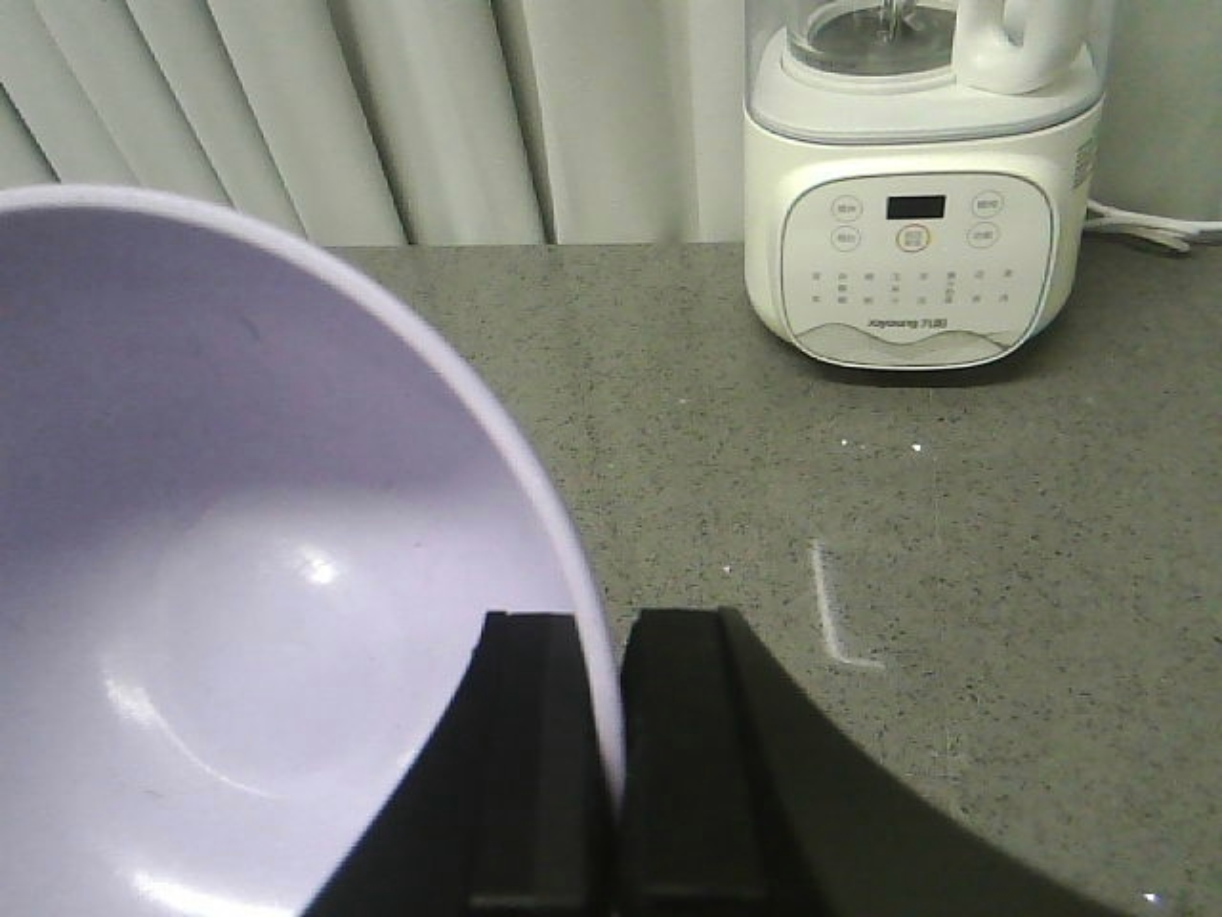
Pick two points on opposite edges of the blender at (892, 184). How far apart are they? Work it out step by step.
True size: about 18.7 cm
Endpoints: (745, 184), (1087, 184)
Size in pixels = 1087 - 745 = 342 px
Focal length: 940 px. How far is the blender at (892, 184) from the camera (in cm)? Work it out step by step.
Distance from the camera = focal length * true size / size in pixels = 940 * 18.7 / 342 = 51.4 cm
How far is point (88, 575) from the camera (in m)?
0.164
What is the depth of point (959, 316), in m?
0.552
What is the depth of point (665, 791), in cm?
8.1
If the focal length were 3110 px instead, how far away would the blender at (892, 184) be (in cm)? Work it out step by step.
Distance from the camera = focal length * true size / size in pixels = 3110 * 18.7 / 342 = 170.0 cm
